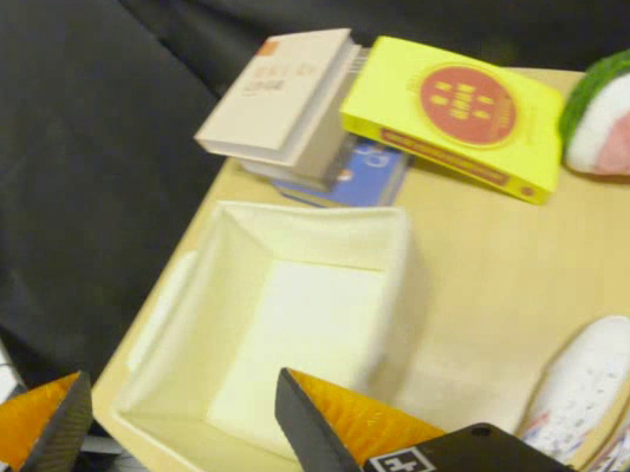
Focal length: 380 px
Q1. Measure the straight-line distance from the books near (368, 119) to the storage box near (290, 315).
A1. Close to 28.0 cm.

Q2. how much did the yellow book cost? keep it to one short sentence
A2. i can't tell what it cost from a photo.

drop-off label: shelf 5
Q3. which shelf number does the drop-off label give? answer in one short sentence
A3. the label says shelf 5.

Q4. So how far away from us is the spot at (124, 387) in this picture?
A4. Roughly 30.2 cm.

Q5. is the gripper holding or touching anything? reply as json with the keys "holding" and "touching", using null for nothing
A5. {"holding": null, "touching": null}

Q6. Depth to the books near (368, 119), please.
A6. 43.5 cm or so.

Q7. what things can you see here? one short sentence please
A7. there's an empty off-white bin, some books including a bright yellow one, part of a green, white and pink object, and a white shoe-like item on a table.

